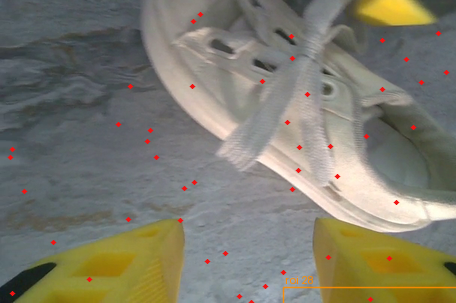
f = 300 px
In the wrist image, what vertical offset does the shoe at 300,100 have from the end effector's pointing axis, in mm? up 16 mm
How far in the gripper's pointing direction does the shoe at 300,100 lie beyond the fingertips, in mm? 75 mm
